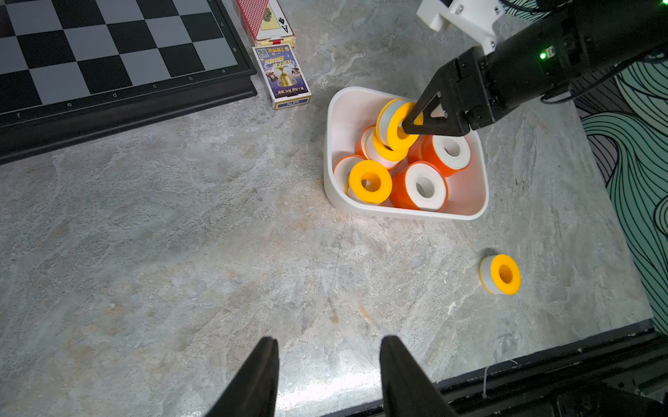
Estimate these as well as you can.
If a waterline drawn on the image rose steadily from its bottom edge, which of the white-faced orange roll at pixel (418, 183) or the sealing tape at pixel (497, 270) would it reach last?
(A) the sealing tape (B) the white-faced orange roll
(B) the white-faced orange roll

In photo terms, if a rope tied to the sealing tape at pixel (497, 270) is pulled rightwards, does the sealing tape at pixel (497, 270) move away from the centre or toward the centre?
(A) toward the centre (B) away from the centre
(B) away from the centre

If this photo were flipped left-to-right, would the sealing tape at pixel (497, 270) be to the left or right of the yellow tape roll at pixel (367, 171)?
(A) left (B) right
(A) left

